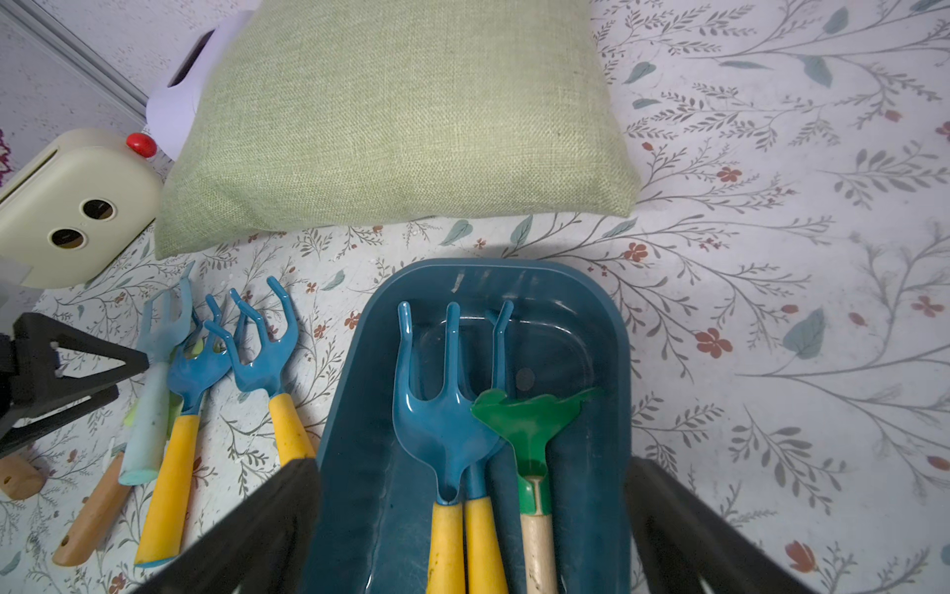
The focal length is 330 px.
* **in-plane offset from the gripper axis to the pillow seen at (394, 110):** left: 5.3 centimetres, up: 9.0 centimetres
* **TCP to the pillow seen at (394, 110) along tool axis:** 18.5 centimetres
